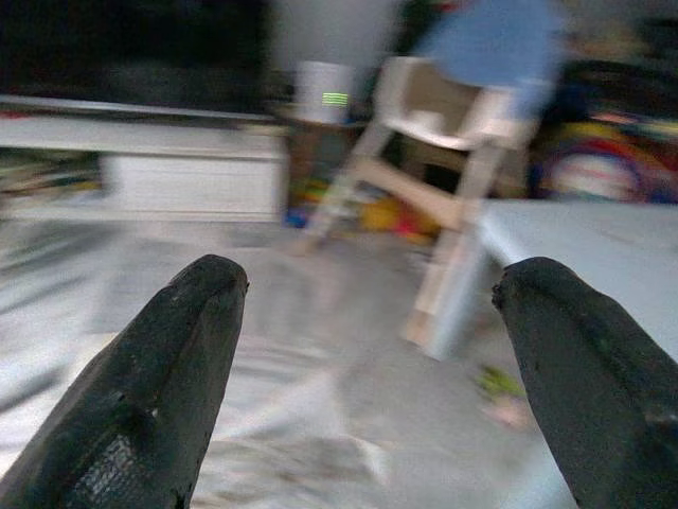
### what is distance of point (511, 253) to the camera
Report lengths in m.
Its depth is about 0.863 m.

### Report the depth value at point (425, 414). Report lengths in m.
Roughly 0.957 m.

### Quick sanity check: point (290, 453) more than 0.6 m out from the camera?
Yes

### What's the distance between point (285, 472) and point (511, 253) in m?
I'd say 0.616 m.

